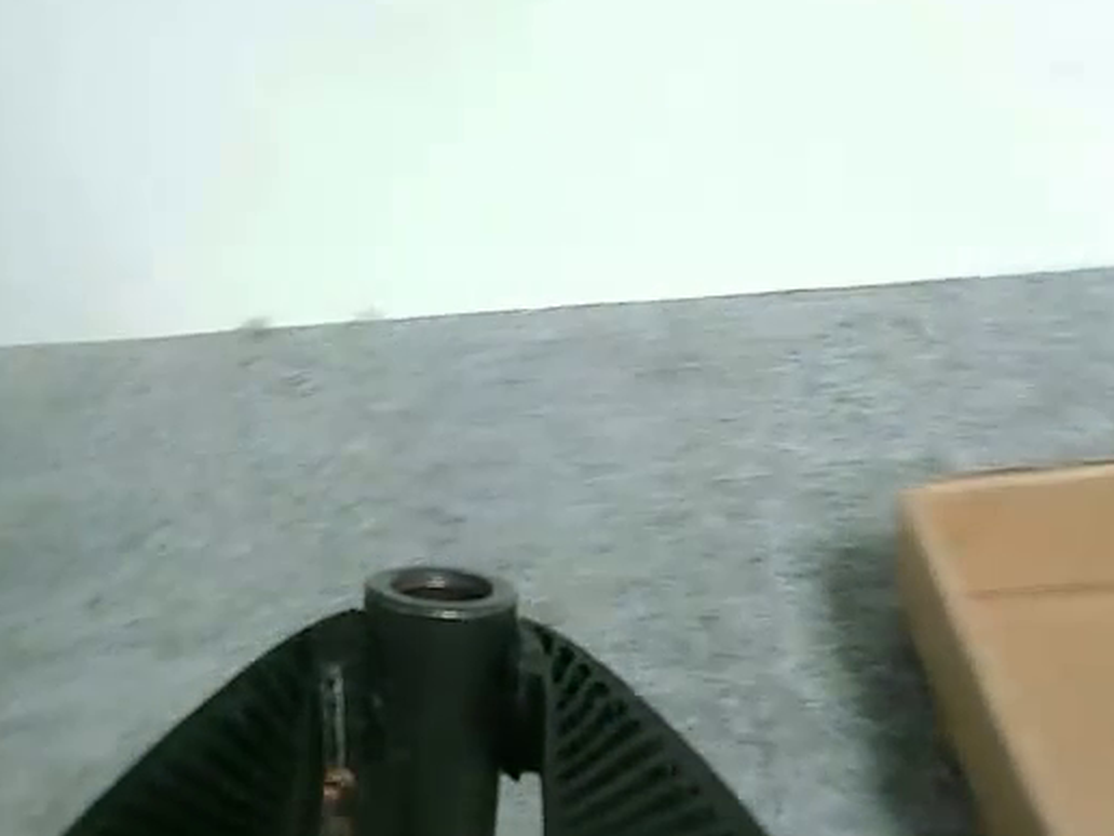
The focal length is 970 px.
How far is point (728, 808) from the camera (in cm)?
9.1
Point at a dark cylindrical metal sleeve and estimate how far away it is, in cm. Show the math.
Position in the image: (430, 746)
Opposite edges: (370, 725), (497, 732)
Span in pixels = √((497 − 370)² + (732 − 725)²) = 127 px
True span ≈ 1.5 cm
Depth = focal length × true span ÷ span in pixels = 970 × 1.5 ÷ 127 = 11.5 cm
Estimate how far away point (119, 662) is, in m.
0.306
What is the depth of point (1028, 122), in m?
0.372
